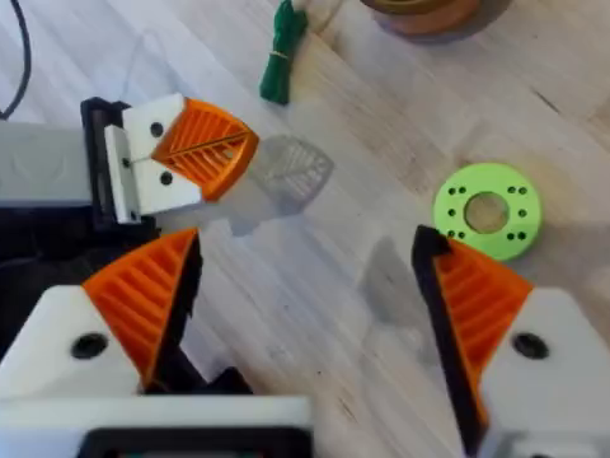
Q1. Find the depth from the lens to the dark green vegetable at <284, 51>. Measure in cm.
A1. 47.0 cm

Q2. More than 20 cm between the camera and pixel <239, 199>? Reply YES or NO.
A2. YES

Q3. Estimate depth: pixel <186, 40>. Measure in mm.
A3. 532 mm

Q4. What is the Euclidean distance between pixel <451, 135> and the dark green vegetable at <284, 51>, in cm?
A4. 18.7 cm

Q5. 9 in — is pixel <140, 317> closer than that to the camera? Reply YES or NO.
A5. YES

